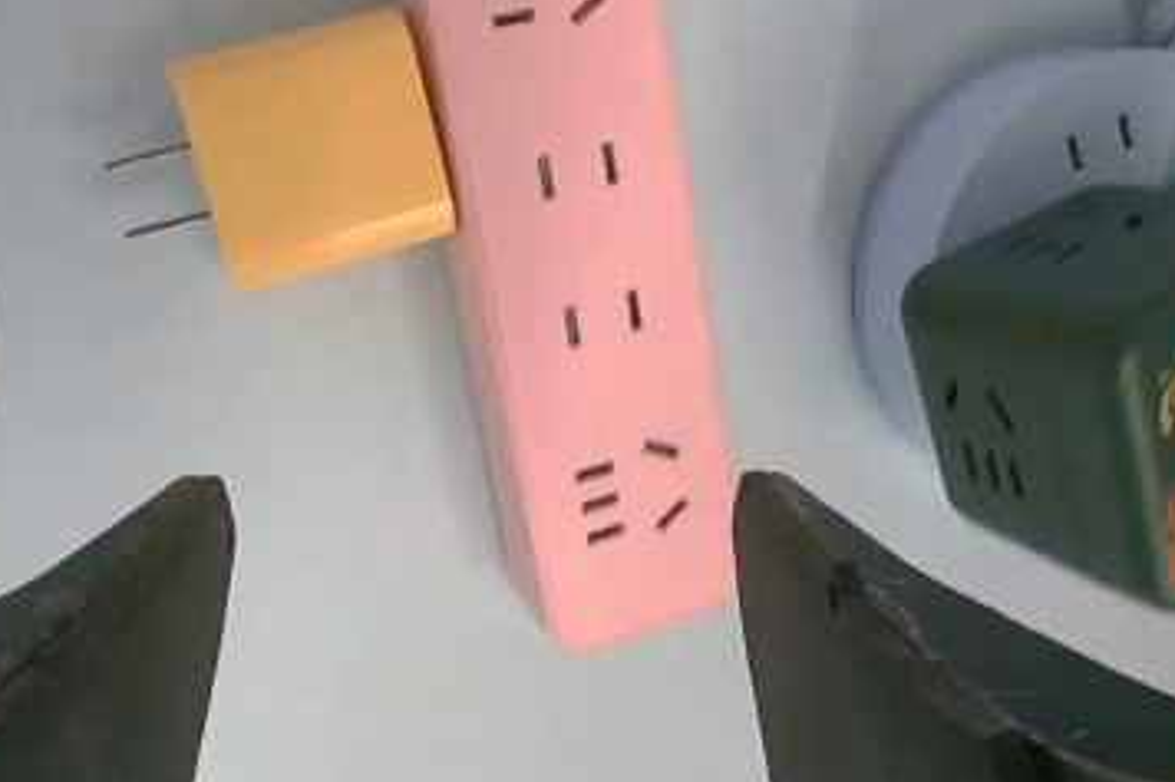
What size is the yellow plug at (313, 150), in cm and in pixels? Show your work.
Physical span: about 4.1 cm
Edges: (203, 178), (431, 121)
Span in the image = sqrt((431 - 203)^2 + (178 - 121)^2) = 235 px
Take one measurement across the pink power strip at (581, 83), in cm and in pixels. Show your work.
Physical span: about 4.4 cm
Edges: (435, 106), (670, 70)
Span in the image = sqrt((670 - 435)^2 + (106 - 70)^2) = 238 px
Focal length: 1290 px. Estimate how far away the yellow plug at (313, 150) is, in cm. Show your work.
Distance = focal length * physical span / span in the image = 1290 * 4.1 / 235 = 22.5 cm
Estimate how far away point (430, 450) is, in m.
0.27
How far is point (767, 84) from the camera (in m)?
0.27
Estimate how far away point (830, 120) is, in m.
0.27
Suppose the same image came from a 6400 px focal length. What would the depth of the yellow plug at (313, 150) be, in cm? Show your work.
Distance = focal length * physical span / span in the image = 6400 * 4.1 / 235 = 111.7 cm
